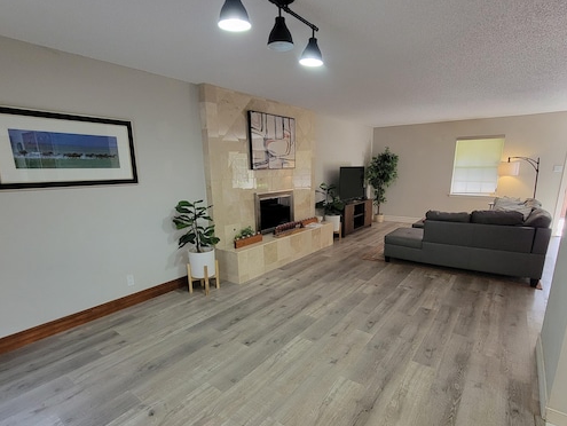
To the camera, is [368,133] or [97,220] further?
[368,133]

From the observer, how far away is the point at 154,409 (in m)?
1.74

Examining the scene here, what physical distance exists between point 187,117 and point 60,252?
74.6 inches

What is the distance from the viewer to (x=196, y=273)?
343 cm

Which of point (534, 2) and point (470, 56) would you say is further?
point (470, 56)

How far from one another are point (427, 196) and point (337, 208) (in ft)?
8.65

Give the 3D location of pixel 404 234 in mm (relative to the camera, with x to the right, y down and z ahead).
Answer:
(1846, 336, 4340)

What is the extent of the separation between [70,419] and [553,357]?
2.89 m

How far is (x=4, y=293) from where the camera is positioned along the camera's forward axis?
2.38 m

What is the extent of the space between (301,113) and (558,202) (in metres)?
5.30

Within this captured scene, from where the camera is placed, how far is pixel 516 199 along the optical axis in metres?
5.13

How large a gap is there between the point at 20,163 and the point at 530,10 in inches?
148

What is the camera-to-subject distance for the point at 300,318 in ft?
9.06

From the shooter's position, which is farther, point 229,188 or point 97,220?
point 229,188

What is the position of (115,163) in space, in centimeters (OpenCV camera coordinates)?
(-163, -47, 297)

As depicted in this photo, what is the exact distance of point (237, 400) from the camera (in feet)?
5.87

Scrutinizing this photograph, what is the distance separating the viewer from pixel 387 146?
752 cm

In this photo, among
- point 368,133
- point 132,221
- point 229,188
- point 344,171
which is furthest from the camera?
point 368,133

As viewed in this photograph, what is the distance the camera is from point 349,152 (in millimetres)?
6908

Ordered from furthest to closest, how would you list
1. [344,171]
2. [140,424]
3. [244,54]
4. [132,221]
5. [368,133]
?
1. [368,133]
2. [344,171]
3. [132,221]
4. [244,54]
5. [140,424]

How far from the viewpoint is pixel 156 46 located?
2.49m

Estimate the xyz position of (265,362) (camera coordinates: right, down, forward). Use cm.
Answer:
(-13, 114, 214)

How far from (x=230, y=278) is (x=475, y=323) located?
2.73 m
